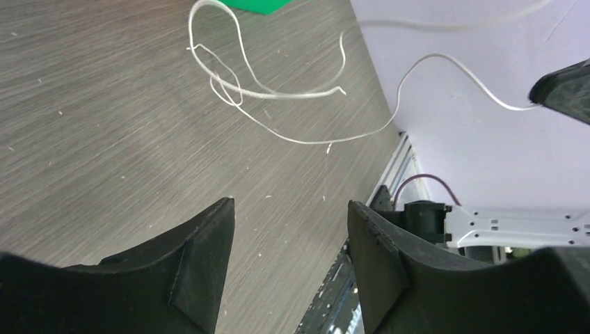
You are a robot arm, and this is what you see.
Q: Compare the spot at 426,219 with the spot at 186,132: which one is closer to the camera?
A: spot at 186,132
Q: Find the depth of the spot at 132,127. Report lengths in inches. No need to be exact. Digits only.
A: 11
Q: how far away is the spot at 425,135 from the camera in this shot
Report lengths in inches. No need to be exact. Digits only.
A: 30
Q: what depth is the spot at 60,165 at
Report lengths in inches. No need to be exact. Digits only.
A: 9
